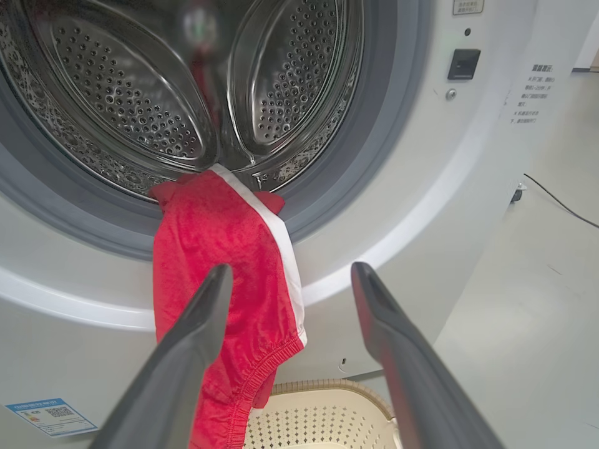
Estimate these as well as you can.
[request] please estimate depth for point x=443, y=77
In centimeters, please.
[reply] 23 centimeters, roughly.
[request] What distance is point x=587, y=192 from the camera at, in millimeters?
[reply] 1066 millimeters.
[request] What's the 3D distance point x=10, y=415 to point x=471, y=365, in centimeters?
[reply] Straight line: 70 centimeters.
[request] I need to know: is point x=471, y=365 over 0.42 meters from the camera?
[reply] yep
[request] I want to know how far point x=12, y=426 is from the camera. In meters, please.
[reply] Its depth is about 0.33 meters.
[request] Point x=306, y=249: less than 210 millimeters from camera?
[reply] nope
